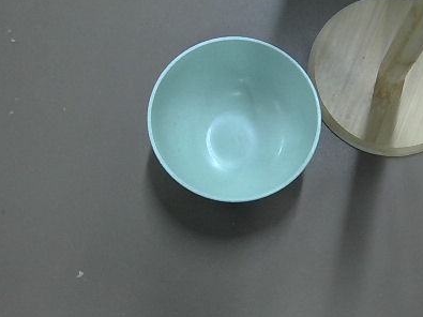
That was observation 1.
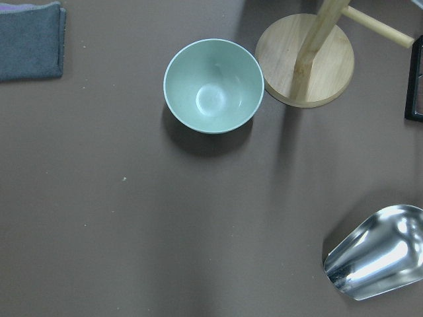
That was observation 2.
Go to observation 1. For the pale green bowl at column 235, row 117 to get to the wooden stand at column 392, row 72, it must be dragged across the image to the right.
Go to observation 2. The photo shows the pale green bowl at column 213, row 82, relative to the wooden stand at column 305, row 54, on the left.
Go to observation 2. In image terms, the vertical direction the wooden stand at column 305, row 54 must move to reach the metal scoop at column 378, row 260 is down.
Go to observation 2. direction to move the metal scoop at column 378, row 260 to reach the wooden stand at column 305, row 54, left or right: left
